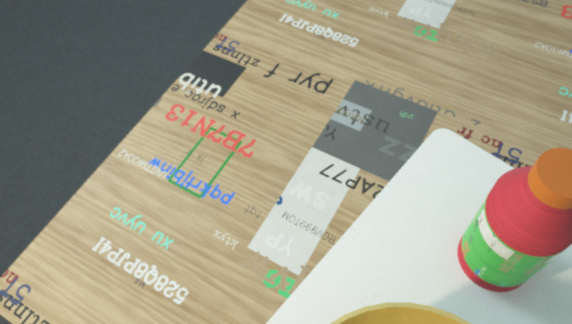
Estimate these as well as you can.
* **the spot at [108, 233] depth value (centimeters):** 38.9
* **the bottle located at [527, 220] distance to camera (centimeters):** 25.0
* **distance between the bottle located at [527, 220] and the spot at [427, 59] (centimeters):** 24.4
